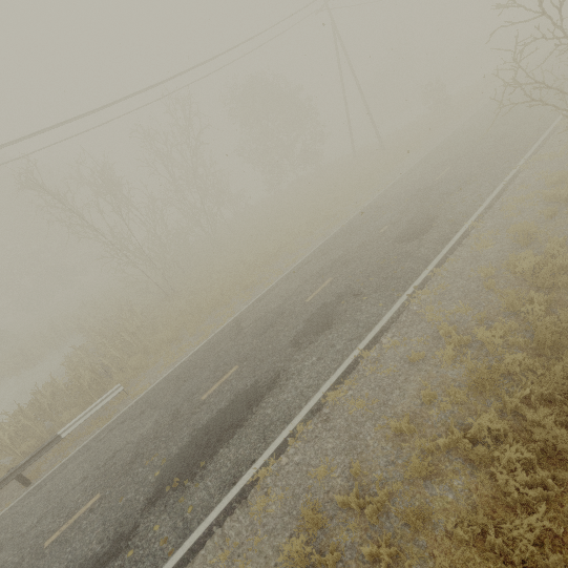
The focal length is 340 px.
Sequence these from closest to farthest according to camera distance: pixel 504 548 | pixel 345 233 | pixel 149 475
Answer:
pixel 504 548 → pixel 149 475 → pixel 345 233

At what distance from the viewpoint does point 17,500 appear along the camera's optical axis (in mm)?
10644

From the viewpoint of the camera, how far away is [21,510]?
9946 millimetres

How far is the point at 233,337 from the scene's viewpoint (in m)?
13.1

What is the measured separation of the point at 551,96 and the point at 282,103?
2189 centimetres

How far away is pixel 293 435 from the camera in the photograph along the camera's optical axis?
7729mm

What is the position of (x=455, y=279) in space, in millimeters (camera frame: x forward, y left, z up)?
(10081, -5136, 98)

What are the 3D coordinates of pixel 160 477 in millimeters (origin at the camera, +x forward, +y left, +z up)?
(8322, 3161, -4953)

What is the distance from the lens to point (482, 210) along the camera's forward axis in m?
12.7

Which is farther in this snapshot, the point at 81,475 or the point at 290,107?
the point at 290,107

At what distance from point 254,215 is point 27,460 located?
25.9m

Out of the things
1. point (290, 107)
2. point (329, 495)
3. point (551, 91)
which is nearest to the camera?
point (329, 495)

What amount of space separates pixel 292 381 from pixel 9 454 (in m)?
13.3

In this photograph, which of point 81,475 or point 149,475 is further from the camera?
point 81,475

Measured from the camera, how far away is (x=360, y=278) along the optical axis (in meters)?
12.3

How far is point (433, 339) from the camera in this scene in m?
8.41

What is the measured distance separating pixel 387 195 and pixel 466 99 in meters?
19.3

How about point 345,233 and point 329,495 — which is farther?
point 345,233

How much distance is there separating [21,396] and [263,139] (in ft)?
101

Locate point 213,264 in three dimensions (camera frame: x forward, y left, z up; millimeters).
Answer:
(25071, 5205, 1408)

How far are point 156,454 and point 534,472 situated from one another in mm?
8670

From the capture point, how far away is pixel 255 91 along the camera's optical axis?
3285 cm
